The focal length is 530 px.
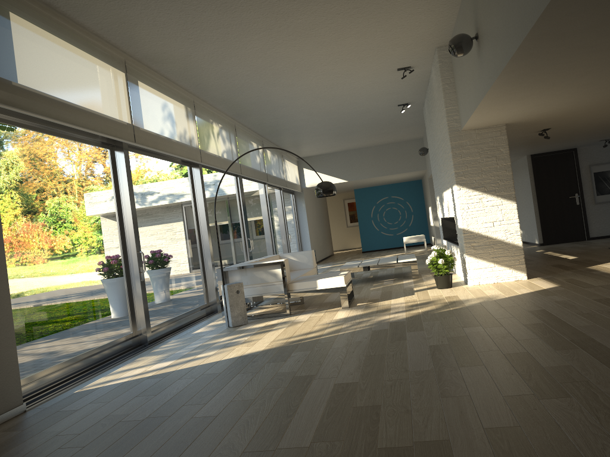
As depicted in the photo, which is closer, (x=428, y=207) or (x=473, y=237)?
(x=473, y=237)

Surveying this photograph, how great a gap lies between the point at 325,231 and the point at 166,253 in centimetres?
1212

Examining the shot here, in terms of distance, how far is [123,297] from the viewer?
17.5 feet

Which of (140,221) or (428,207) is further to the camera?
(428,207)

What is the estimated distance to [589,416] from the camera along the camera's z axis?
2237 millimetres

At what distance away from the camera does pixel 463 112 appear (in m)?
6.22

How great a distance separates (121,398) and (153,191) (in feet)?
10.0

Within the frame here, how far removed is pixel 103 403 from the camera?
346 centimetres

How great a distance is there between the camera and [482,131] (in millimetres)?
6602

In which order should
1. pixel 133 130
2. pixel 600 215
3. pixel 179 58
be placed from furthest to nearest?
pixel 600 215 > pixel 179 58 > pixel 133 130

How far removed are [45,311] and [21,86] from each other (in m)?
1.73

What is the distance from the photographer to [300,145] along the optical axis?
1276 centimetres

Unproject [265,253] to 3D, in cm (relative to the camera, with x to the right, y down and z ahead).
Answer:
(-78, 62, 1034)

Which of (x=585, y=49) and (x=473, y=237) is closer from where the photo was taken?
(x=585, y=49)

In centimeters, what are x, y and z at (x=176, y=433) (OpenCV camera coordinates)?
(-66, 109, 271)

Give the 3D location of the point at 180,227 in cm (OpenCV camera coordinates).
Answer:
(-158, 8, 674)

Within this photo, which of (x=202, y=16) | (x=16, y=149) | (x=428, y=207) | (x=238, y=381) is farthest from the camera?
(x=428, y=207)

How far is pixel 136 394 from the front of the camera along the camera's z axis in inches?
141

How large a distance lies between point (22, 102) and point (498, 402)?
12.2 ft

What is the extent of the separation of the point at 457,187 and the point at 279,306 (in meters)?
2.78

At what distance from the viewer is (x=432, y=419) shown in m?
2.44

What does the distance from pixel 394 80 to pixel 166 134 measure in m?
3.64

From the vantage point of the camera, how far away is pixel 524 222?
12.2 metres
